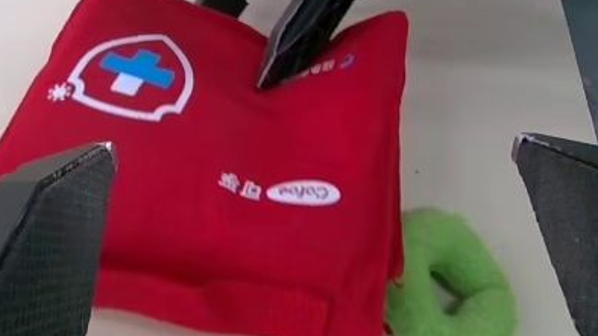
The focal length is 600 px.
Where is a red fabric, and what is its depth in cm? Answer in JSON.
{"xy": [214, 248], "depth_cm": 21.8}
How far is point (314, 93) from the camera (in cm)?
27.1
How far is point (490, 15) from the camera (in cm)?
36.0
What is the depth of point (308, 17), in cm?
28.7
